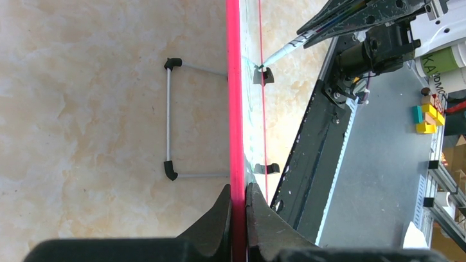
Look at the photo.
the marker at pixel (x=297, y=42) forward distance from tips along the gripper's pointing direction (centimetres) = 20.8
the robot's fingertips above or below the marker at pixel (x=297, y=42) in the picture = below
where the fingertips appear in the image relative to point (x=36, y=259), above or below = above
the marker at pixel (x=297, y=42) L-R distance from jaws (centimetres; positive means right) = 6.2
